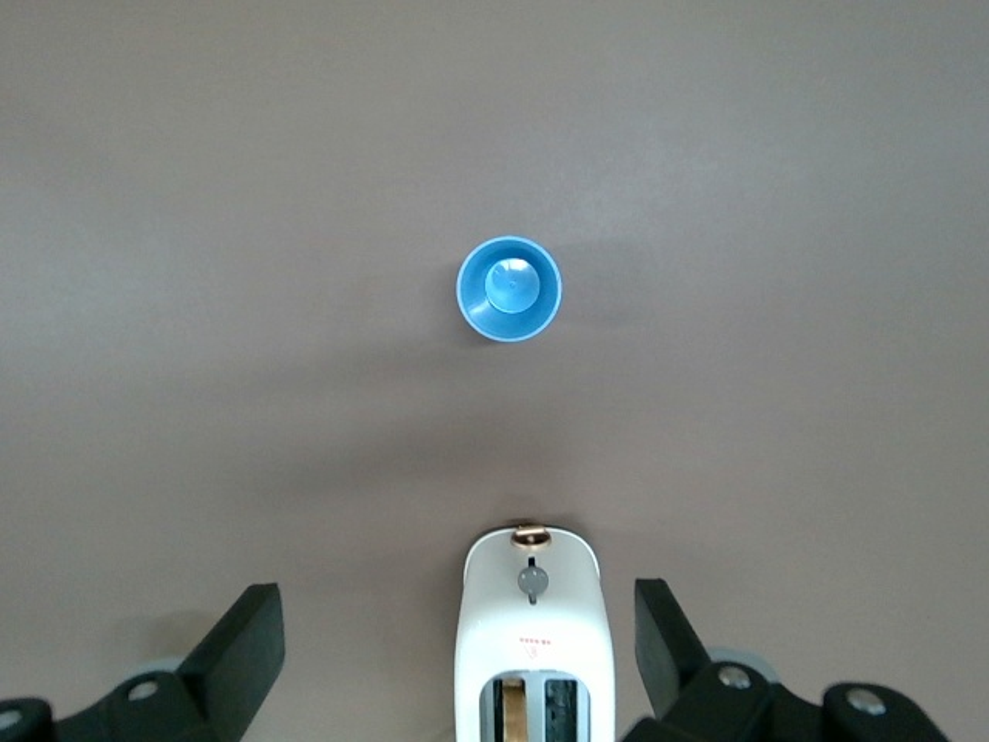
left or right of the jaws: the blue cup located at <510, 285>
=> right
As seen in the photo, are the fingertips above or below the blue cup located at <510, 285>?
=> below
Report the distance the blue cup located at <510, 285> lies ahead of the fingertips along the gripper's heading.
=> about 0.414 m
